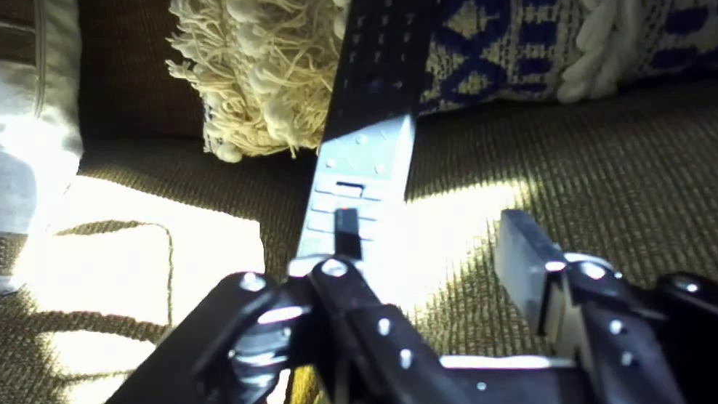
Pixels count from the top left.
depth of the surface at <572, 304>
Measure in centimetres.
about 12 cm
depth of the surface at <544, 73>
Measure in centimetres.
about 29 cm
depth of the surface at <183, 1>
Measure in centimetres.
about 29 cm
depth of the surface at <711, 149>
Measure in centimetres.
about 23 cm
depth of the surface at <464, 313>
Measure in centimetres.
about 22 cm
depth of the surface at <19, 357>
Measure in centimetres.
about 22 cm
